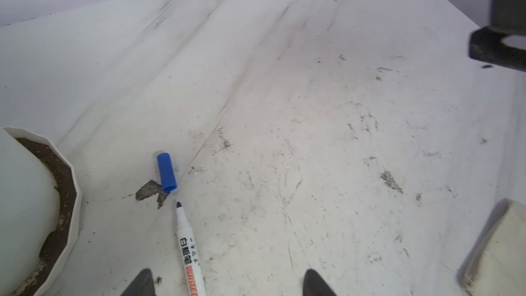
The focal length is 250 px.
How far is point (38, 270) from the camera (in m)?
0.200
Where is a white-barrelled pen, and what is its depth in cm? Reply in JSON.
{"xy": [192, 277], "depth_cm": 20.9}
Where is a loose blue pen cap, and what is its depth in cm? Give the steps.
Location: (166, 176)
Endpoints: (163, 153), (170, 192)
Size in the image = √((170 − 163)² + (192 − 153)²) = 40 px
Real size ≈ 3.7 cm
Distance = focal length × real size ÷ size in the image = 250 × 3.7 ÷ 40 = 23.1 cm
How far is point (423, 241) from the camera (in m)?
0.249
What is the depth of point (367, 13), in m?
0.396
